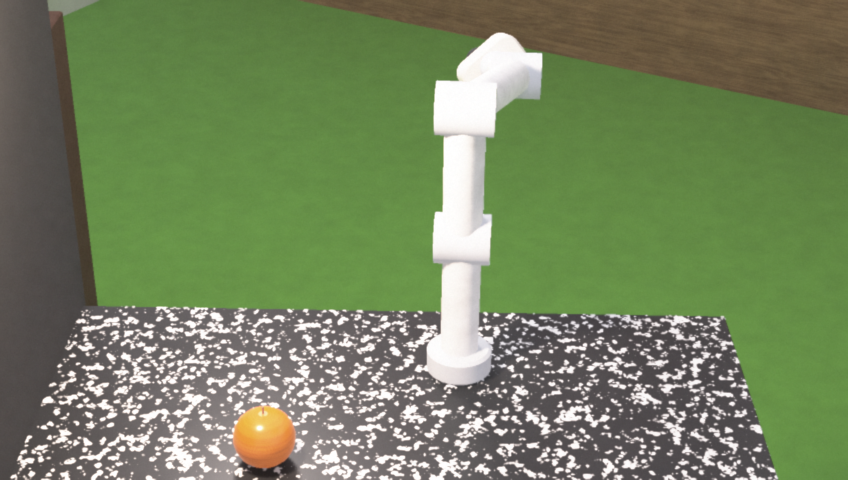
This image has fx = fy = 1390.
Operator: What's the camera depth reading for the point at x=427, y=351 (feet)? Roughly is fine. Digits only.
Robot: 6
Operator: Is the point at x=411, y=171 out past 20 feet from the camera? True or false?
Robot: false
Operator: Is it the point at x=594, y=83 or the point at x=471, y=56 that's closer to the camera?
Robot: point at x=471, y=56
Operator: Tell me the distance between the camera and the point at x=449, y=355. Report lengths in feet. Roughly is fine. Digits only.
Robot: 6
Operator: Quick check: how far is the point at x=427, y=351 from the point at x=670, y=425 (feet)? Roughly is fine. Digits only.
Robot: 1
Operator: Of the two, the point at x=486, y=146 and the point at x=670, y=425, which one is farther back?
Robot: point at x=486, y=146
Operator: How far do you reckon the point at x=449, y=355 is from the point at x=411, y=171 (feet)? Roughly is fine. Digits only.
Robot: 8
